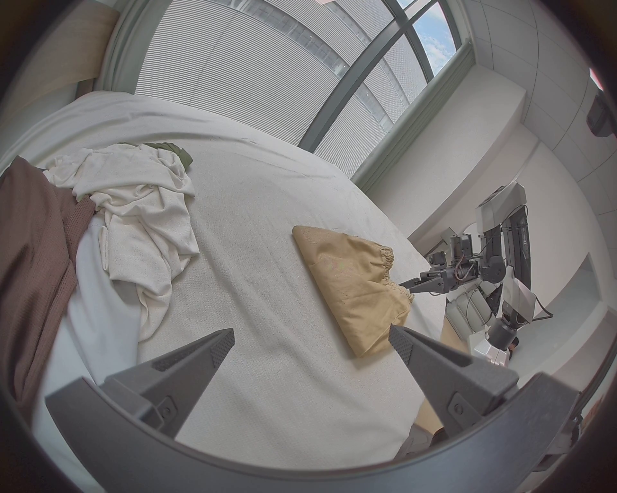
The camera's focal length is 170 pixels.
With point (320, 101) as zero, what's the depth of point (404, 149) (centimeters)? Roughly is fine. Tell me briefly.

54 centimeters, approximately.

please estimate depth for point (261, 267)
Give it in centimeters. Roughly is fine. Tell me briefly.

Maybe 24 centimeters.

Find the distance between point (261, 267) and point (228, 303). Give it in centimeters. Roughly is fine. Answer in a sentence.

I'd say 7 centimeters.

